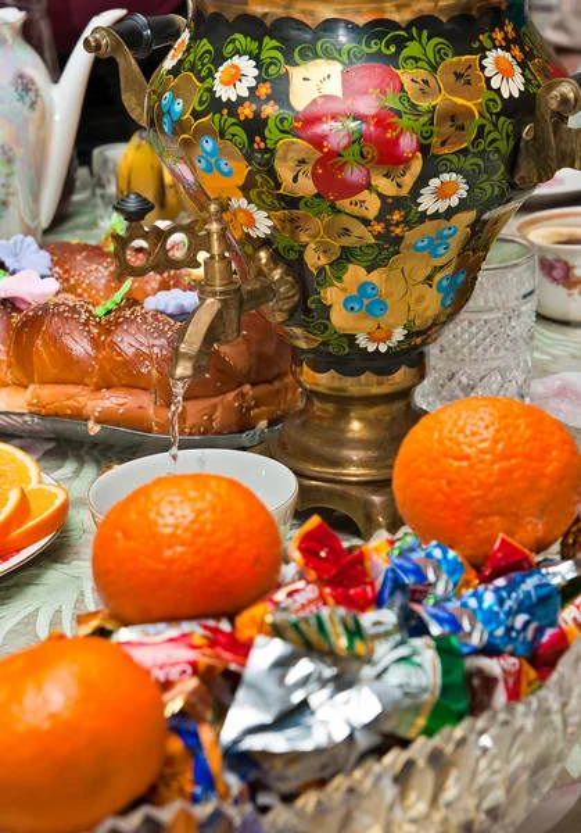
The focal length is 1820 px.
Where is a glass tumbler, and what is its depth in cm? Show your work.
Position in the image: (488, 333)
Edge pixels: (434, 410), (531, 243)
Size in pixels = √((531 - 434)² + (410 - 243)²) = 193 px
Actual size ≈ 11.0 cm
Depth = focal length · actual size / size in pixels = 1820 · 11.0 / 193 = 103.7 cm
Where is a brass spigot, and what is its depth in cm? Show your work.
Position in the image: (212, 285)
Edge pixels: (115, 208), (283, 321)
Size in pixels = √((283 - 115)² + (321 - 208)²) = 202 px
Actual size ≈ 9.3 cm
Depth = focal length · actual size / size in pixels = 1820 · 9.3 / 202 = 83.8 cm
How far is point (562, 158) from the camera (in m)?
0.852
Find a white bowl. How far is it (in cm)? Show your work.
Position in the image: (198, 463)
Edge pixels: (99, 479), (296, 479)
Size in pixels = 296 - 99 = 197 px
Actual size ≈ 9.7 cm
Depth = focal length · actual size / size in pixels = 1820 · 9.7 / 197 = 89.6 cm
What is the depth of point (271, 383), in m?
1.051
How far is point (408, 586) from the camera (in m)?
0.671
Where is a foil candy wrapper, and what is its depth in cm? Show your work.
Position in the image: (337, 705)
Edge pixels: (221, 739), (462, 672)
Size in pixels = √((462 - 221)² + (739 - 672)²) = 250 px
Actual size ≈ 8.5 cm
Depth = focal length · actual size / size in pixels = 1820 · 8.5 / 250 = 61.9 cm
